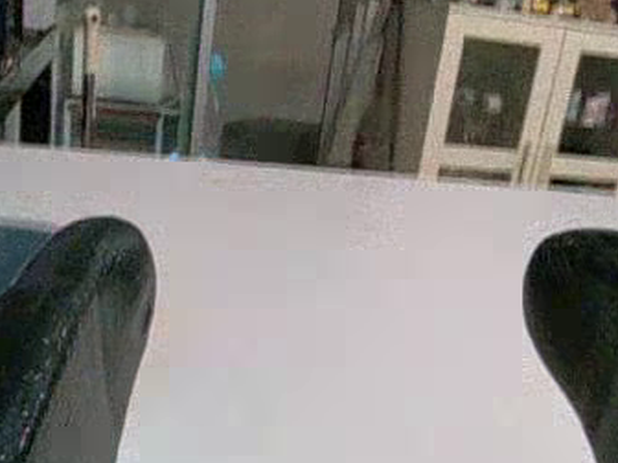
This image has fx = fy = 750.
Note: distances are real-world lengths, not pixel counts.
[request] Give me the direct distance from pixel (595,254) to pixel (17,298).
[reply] 2.6 in
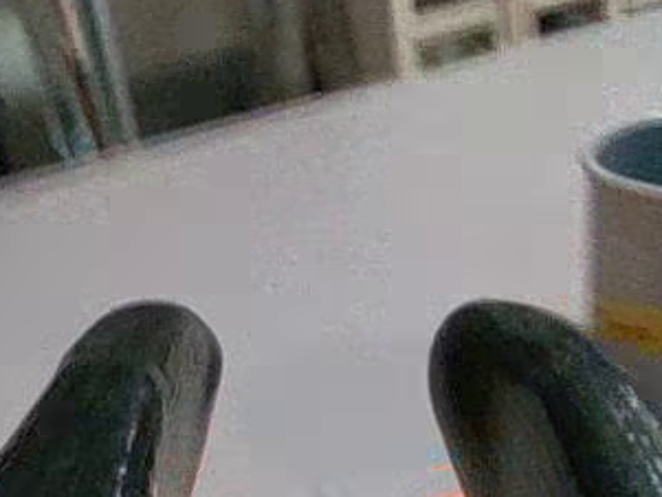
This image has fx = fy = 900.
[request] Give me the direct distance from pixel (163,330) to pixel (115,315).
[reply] 0.3 in
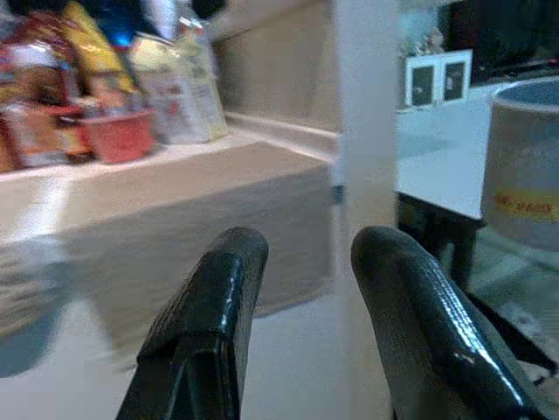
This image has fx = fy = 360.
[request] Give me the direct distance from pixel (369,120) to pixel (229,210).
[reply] 8.6 in
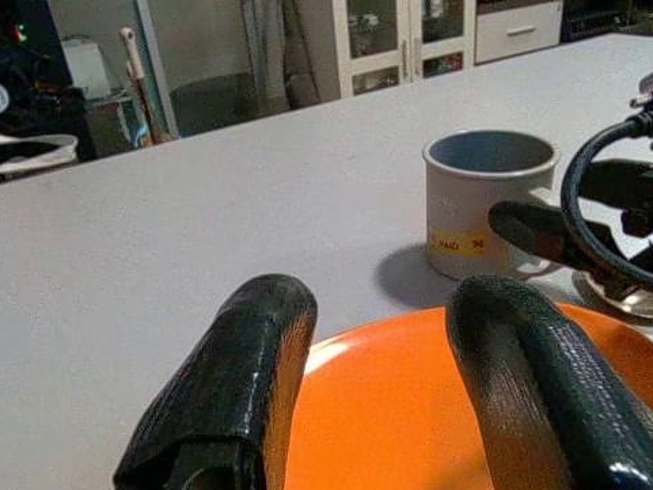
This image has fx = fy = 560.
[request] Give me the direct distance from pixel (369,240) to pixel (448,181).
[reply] 4.1 in
